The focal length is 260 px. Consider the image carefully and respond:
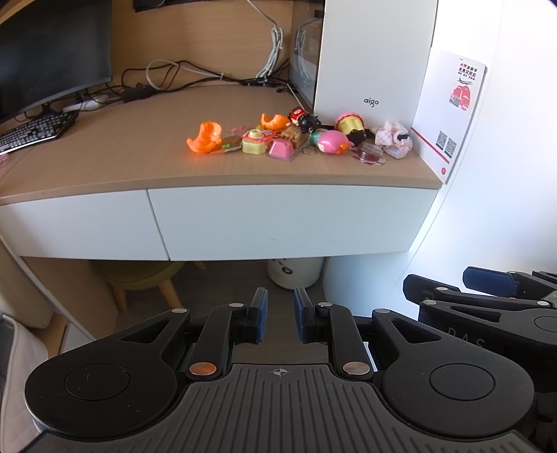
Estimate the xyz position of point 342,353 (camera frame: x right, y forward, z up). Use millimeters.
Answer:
(18, 68, -35)

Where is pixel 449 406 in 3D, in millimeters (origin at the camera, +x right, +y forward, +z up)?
(38, 40, -40)

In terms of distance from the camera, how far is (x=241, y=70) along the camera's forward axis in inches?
29.22

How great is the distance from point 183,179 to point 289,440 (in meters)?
0.386

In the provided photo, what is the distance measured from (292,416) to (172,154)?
0.454 meters

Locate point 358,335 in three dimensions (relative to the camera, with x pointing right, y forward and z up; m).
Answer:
(0.025, 0.077, -0.033)

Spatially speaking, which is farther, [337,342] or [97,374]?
[337,342]

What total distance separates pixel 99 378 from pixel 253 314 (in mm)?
67

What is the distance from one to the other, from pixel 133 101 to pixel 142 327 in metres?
0.849

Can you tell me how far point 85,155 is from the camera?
1.298 feet

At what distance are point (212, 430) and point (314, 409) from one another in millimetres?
22

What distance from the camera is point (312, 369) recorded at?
6.1 centimetres

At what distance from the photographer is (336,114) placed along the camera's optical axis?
477 mm

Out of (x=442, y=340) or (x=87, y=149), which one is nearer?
(x=442, y=340)

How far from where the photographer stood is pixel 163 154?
0.410 meters

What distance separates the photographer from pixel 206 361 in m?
0.063

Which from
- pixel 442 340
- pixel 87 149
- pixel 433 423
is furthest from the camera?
pixel 87 149

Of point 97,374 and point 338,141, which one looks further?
point 338,141

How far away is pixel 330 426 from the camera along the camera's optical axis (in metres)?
0.041

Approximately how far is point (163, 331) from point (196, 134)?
481mm

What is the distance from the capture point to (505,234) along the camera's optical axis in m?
0.316

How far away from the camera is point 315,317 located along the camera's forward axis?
0.102m

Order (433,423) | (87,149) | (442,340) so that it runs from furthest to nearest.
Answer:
(87,149) → (442,340) → (433,423)
